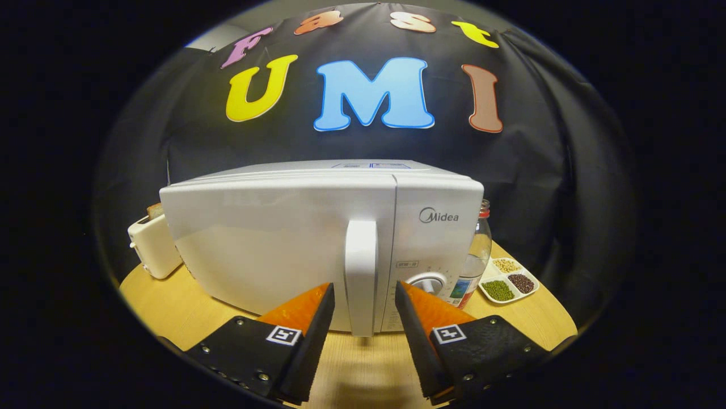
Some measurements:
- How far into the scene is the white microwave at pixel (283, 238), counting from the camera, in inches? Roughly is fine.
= 5
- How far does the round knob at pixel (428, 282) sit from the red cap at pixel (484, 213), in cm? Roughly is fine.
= 10
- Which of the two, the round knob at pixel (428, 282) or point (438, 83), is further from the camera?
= point (438, 83)
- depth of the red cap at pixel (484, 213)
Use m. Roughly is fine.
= 0.17
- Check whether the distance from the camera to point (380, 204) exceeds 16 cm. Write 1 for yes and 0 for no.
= 0
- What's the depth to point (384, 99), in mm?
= 428
